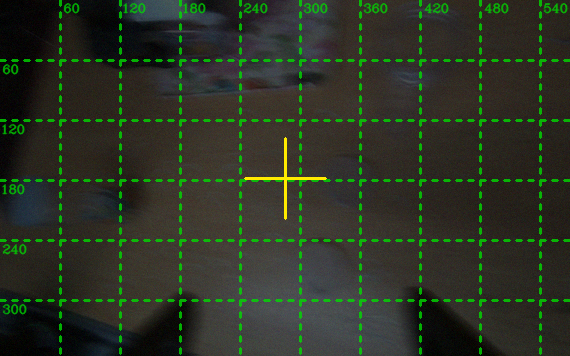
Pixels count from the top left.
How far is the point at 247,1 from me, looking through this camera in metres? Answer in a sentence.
In camera coordinates, the point at 247,1 has a depth of 0.357 meters.

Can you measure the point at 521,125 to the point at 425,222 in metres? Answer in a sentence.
Measured in 3D, the distance from the point at 521,125 to the point at 425,222 is 0.132 meters.

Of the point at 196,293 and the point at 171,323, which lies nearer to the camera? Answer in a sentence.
Checking the point at 196,293 against the point at 171,323, the one with less depth is the point at 171,323.

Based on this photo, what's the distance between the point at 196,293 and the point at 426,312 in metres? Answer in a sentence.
In the real scene, the point at 196,293 and the point at 426,312 are separated by 0.307 meters, point to point.

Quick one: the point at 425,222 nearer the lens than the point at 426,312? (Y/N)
N.

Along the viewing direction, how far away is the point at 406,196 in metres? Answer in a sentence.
From the lens, the point at 406,196 is about 0.238 meters away.

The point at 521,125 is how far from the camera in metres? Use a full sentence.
The distance between the camera and the point at 521,125 comes out to 0.210 meters.

